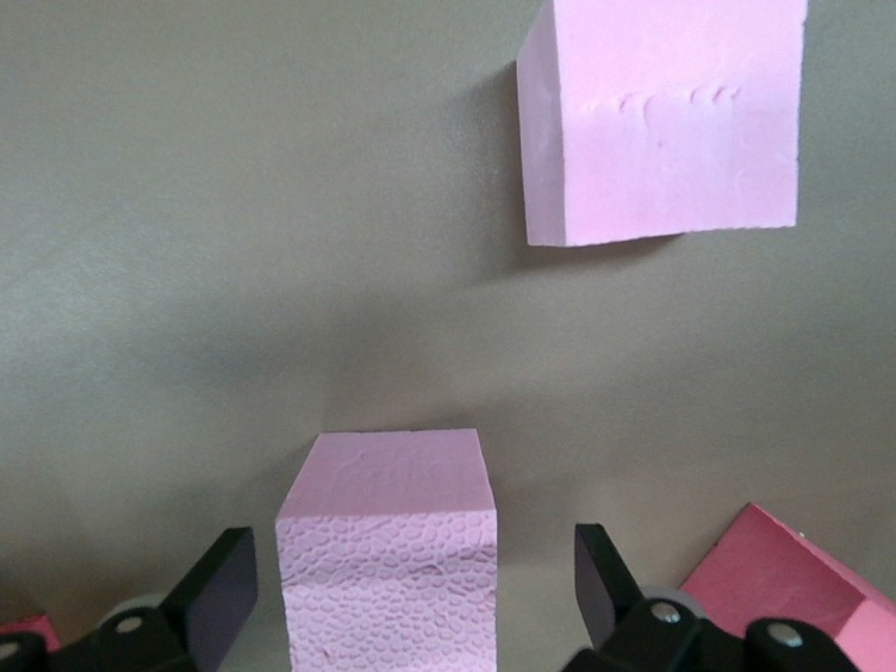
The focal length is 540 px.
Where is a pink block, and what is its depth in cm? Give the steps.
Pixel: (387, 521)
Opposite edges: (279, 550), (496, 550)
Size in the image = 496 − 279 = 217 px
Real size ≈ 5.8 cm
Distance = focal length × real size / size in the image = 540 × 5.8 / 217 = 14.4 cm
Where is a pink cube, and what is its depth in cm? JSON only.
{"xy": [763, 573], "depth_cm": 19.2}
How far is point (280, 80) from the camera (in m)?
0.181
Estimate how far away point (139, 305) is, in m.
0.193
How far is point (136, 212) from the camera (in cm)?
18.7
